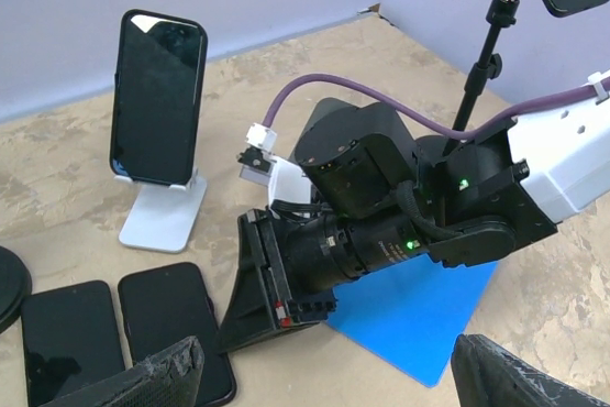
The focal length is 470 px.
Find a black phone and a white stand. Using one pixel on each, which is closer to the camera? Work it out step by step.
Black phone: pixel (71, 341), depth ≈ 39.7 cm
White stand: pixel (165, 209), depth ≈ 50.2 cm
Comparison: 39.7 < 50.2
Closer: black phone
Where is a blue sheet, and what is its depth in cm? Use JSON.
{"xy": [408, 306], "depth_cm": 49.2}
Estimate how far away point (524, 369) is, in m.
0.12
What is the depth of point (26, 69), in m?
0.56
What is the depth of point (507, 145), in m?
0.31
